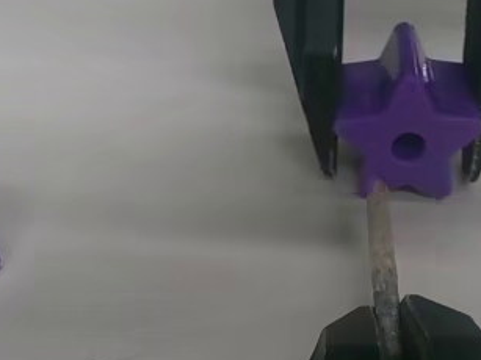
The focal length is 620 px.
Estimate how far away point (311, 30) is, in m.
0.14
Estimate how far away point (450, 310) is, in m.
0.09
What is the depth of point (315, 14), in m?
0.13
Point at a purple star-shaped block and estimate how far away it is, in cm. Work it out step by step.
Position in the image: (409, 111)
Edges: (381, 55), (439, 197)
Span in pixels = √((439 − 381)² + (197 − 55)²) = 153 px
Actual span ≈ 3.6 cm
Distance from the camera = focal length × actual span ÷ span in pixels = 620 × 3.6 ÷ 153 = 14.6 cm
